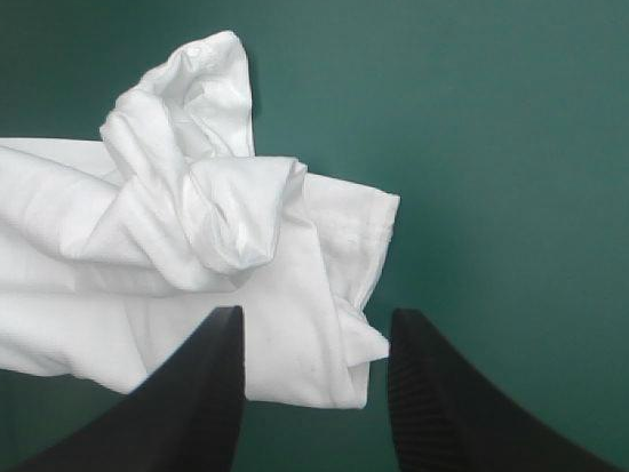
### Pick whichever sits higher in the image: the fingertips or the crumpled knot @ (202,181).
The crumpled knot @ (202,181).

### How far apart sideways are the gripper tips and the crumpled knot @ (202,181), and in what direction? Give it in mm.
Left 47 millimetres.

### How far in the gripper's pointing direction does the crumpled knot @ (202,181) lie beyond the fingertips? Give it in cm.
12.5 centimetres.

